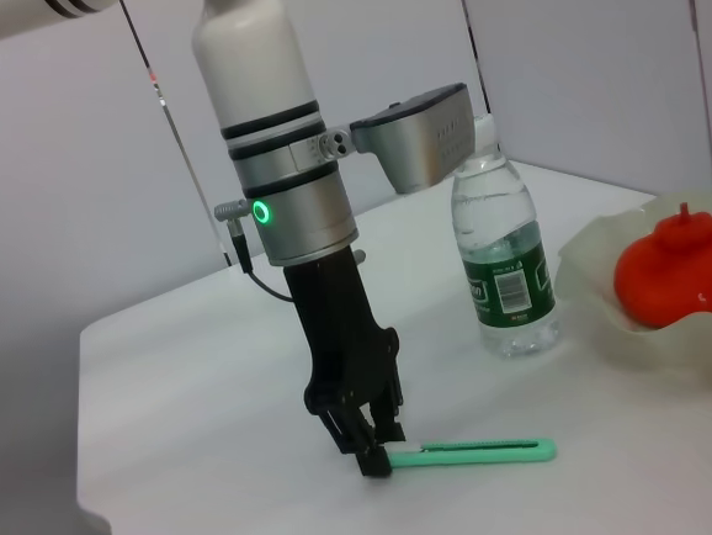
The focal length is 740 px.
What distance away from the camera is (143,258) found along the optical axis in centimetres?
94.7

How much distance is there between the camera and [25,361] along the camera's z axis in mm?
932

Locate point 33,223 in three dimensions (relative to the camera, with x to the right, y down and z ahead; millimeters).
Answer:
(-378, -51, 894)

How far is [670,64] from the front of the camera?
2.196 ft

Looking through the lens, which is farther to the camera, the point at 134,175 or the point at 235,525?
the point at 134,175

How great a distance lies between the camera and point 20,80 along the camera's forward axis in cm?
85.1

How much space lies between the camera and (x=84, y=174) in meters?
0.899

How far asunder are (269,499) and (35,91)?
1.934 ft

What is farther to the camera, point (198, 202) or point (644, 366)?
point (198, 202)

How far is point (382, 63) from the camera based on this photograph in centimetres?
96.8

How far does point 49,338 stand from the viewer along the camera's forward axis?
0.934m

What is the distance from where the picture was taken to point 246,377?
0.667 metres

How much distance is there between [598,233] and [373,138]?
27.5 centimetres

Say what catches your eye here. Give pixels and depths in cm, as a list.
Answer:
- bottle (503,265): 52.5 cm

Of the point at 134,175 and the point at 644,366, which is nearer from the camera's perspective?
the point at 644,366

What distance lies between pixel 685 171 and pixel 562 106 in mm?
193

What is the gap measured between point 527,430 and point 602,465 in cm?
5.9

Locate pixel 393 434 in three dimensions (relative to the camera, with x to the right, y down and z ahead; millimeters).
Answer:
(25, 110, 489)
